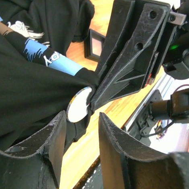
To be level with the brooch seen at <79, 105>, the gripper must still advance 2.0 cm.
